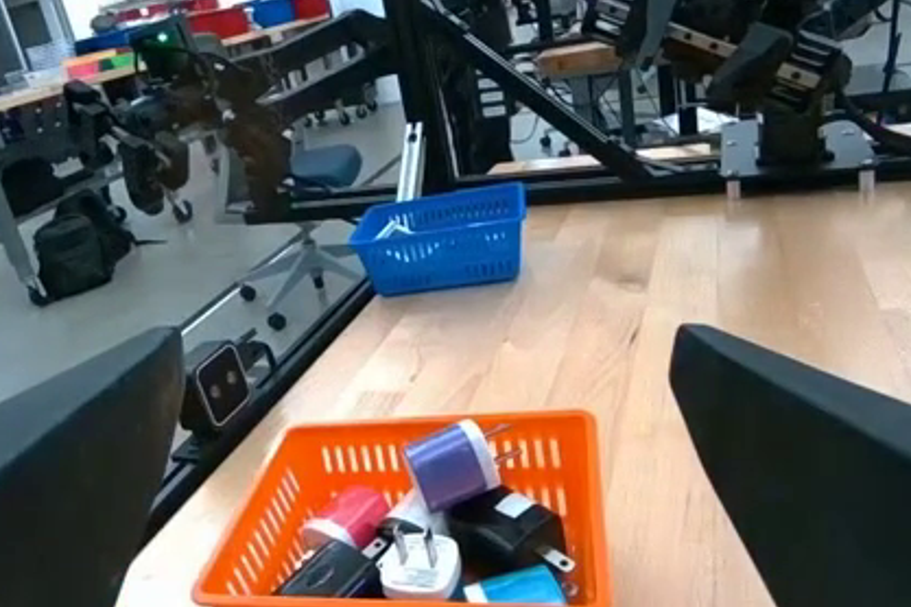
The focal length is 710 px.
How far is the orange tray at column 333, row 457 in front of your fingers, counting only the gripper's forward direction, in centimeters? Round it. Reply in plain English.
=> For the fingertips to be even with the orange tray, the arm must advance 19 cm.
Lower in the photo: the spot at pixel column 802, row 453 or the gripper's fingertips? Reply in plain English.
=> In the photo, the spot at pixel column 802, row 453 appears lower than the gripper's fingertips.
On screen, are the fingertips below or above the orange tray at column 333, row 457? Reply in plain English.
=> The fingertips appear above the orange tray at column 333, row 457 in the photo.
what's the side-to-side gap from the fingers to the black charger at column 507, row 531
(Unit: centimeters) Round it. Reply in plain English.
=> The horizontal offset in the image from the tool tip to the black charger at column 507, row 531 is 4 cm to the right.
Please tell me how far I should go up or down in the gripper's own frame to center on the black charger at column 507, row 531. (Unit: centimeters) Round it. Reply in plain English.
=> In the wrist view, the vertical jog that puts the tool tip in line with the black charger at column 507, row 531 is 16 cm down.
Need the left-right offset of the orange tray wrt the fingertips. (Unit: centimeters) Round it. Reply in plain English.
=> Measured sideways from the fingers, the position of the orange tray is 3 cm to the left.
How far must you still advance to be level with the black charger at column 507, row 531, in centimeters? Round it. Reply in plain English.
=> Depth-wise, along the approach, the black charger at column 507, row 531 lies in front of the fingers by 13 cm.
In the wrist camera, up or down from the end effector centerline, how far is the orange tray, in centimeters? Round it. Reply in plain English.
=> In the tool frame, the up-or-down offset from the tool line to the orange tray is 17 cm down.
